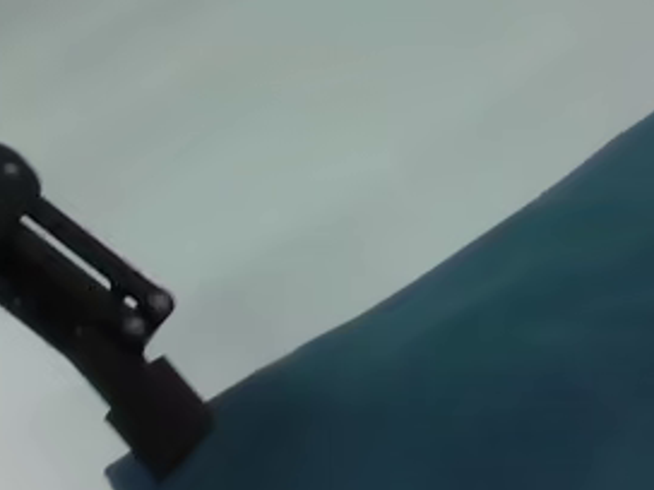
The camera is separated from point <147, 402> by 0.304 m.
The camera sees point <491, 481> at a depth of 0.393 m.
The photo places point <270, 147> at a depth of 0.550 m.
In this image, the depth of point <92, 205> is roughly 0.564 m.
